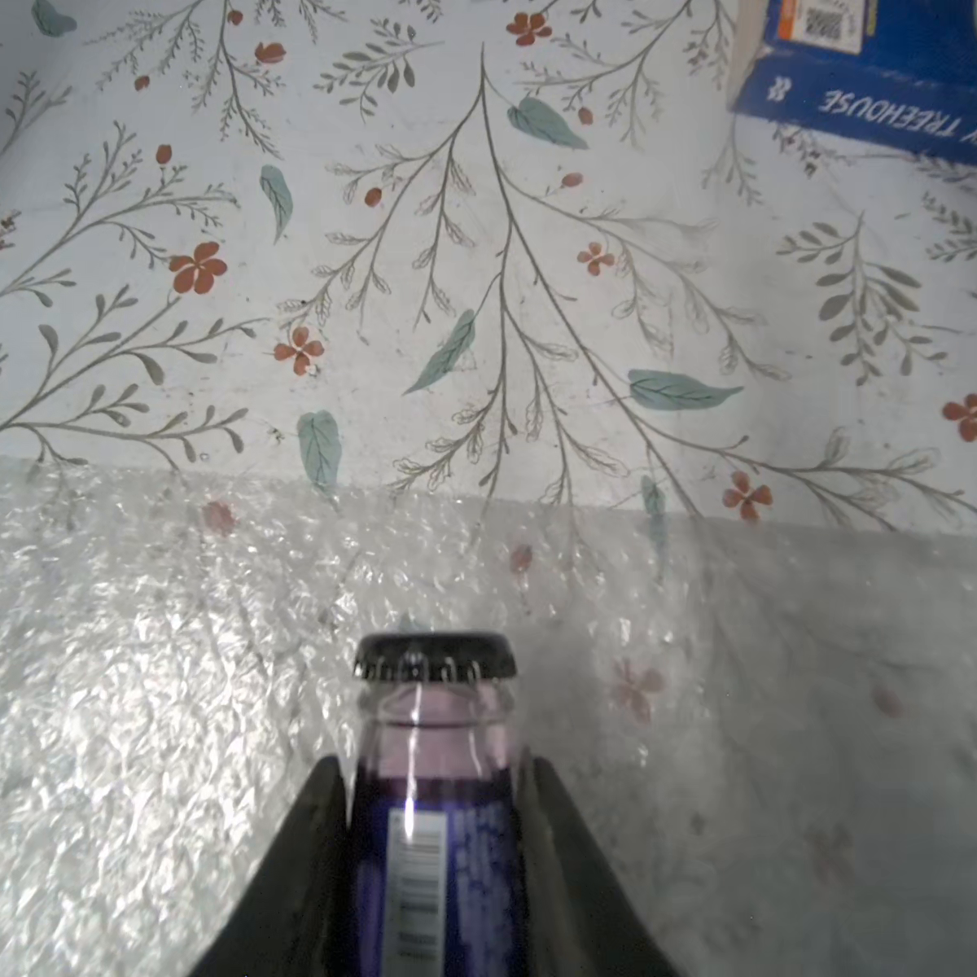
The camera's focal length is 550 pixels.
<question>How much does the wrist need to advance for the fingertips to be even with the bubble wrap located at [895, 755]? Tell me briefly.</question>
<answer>About 3.2 centimeters, forward only.</answer>
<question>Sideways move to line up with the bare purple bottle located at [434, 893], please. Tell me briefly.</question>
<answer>0.1 centimeters left, approximately.</answer>
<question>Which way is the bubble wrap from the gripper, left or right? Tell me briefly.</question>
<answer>I'd say right.</answer>
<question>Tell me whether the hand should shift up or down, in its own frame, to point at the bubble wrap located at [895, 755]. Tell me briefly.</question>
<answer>Shift down.</answer>
